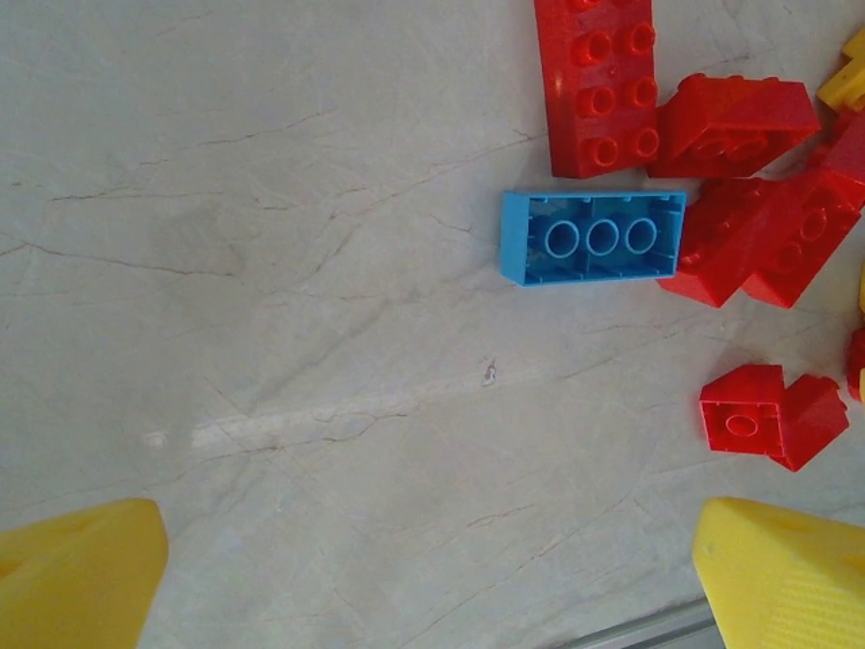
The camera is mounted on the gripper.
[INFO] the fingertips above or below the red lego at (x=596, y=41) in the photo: below
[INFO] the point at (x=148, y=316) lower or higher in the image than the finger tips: higher
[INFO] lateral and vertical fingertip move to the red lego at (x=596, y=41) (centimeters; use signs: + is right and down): (5.3, -8.0)
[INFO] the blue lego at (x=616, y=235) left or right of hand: right
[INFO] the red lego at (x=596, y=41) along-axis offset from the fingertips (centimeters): 12.0
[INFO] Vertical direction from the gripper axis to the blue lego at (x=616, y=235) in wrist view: up
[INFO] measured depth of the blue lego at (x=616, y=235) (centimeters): 18.8
